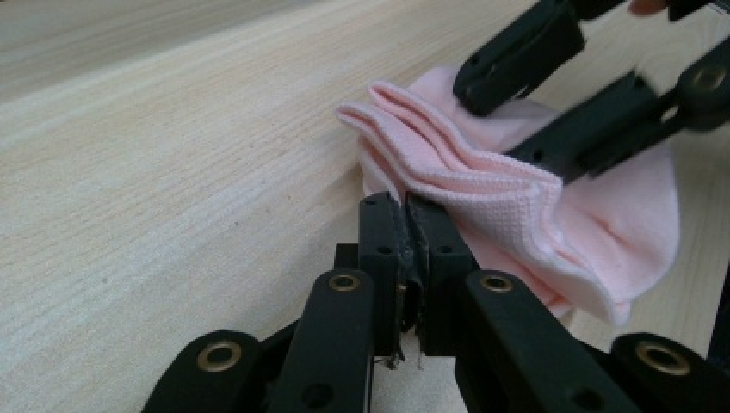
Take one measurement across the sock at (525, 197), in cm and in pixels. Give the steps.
Actual size ≈ 8.6 cm
Endpoints: (358, 135), (676, 254)
Apparent size = sqrt((676 - 358)^2 + (254 - 135)^2) = 340 px
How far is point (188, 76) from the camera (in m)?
0.13
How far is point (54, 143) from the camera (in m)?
0.10
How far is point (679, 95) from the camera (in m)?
0.09
